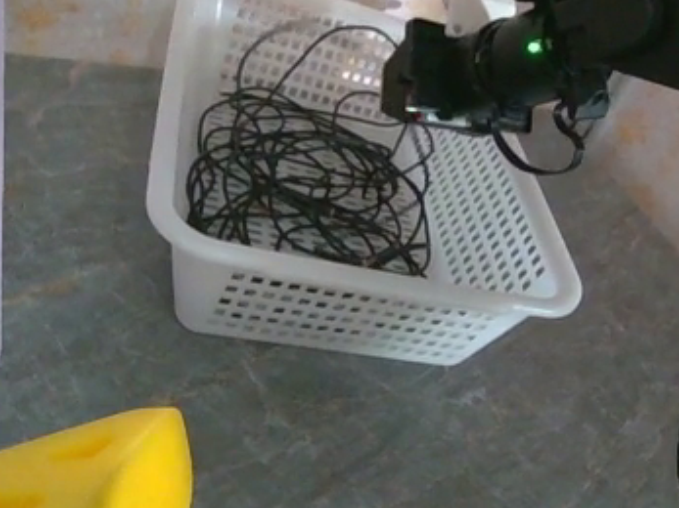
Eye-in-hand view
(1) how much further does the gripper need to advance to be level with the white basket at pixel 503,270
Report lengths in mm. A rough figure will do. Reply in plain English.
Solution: The approach-axis offset between the TCP and the white basket at pixel 503,270 is 379 mm.
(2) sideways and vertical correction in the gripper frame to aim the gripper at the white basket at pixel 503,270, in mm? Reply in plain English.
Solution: To center the white basket at pixel 503,270 on the tool axis, the gripper moves 44 mm to the right and 234 mm down.
